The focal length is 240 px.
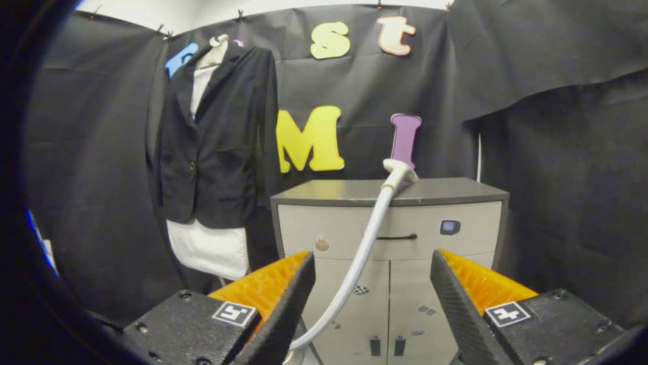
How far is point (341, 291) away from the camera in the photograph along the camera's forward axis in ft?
1.307

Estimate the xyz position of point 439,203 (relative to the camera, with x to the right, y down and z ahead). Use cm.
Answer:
(23.8, 5.6, 45.3)

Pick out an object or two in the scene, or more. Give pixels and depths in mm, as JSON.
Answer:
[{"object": "grey cabinet", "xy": [389, 262], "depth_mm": 503}, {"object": "dark jacket", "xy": [216, 144], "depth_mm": 618}]

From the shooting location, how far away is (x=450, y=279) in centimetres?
10.3

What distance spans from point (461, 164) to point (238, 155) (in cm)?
88.6

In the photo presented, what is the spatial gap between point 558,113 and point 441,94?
60.8 centimetres

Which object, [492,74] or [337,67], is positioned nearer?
[492,74]

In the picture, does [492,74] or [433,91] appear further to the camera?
[433,91]

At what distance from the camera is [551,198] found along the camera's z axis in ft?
1.433

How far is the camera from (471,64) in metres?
0.711

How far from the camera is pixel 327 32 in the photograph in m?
0.958

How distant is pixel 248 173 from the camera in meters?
0.619

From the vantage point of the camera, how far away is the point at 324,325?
1.276 feet

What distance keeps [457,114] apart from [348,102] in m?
0.497

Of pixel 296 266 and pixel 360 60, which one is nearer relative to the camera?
pixel 296 266

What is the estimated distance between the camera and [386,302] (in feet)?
1.718

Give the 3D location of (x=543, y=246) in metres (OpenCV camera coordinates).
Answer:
(0.643, 0.258, 0.463)

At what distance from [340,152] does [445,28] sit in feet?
3.001
